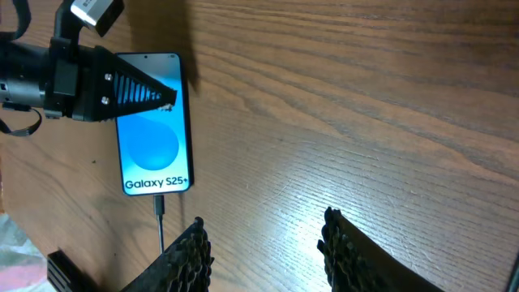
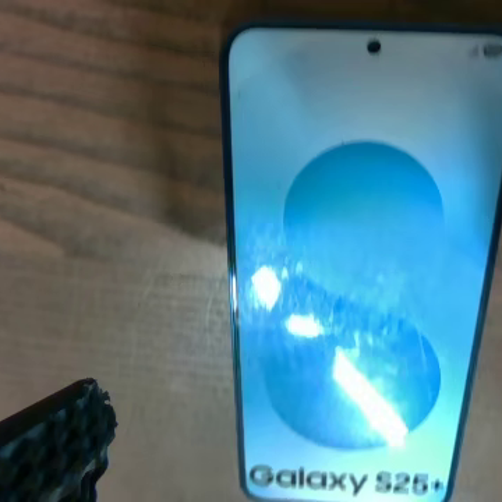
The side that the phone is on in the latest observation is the right.
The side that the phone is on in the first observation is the left.
